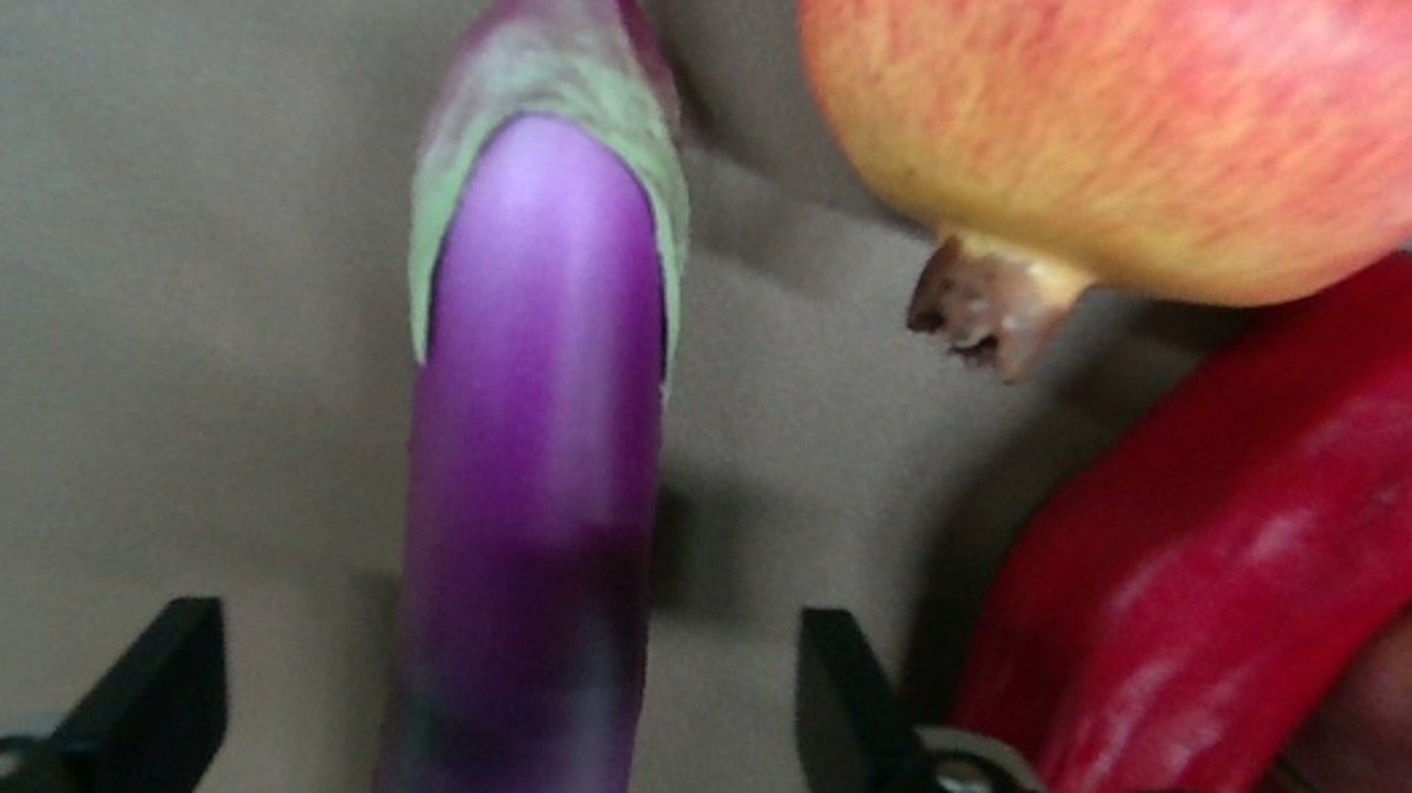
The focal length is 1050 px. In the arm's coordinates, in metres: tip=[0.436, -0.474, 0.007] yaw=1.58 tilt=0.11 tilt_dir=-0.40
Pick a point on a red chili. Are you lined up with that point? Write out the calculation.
Red chili: at (1191, 592)
Where the gripper would land: (512, 673)
Gap right in the picture ≈ 0.091 m
Gap up in the picture ≈ 0.025 m
Picture right, in the arm's axes = (cos(yaw), sin(yaw)) = (cos(1.58), sin(1.58)) = (-0.009, 1.000)
Picture up, in the arm's axes = (-sin(yaw), cos(yaw)) = (-1.000, -0.009)
Move = gap right × picture right + gap up × picture up = 0.091 × (-0.009, 1.000) + 0.025 × (-1.000, -0.009) = (-0.026, 0.091) m
Goal = tip + move = (0.436, -0.474) + (-0.026, 0.091) = (0.410, -0.383) m
Distance to move = √((-0.026)² + 0.091²) = 0.095 m
Lined up (within 0.02 m)? 0.095 ≥ 0.02, so no
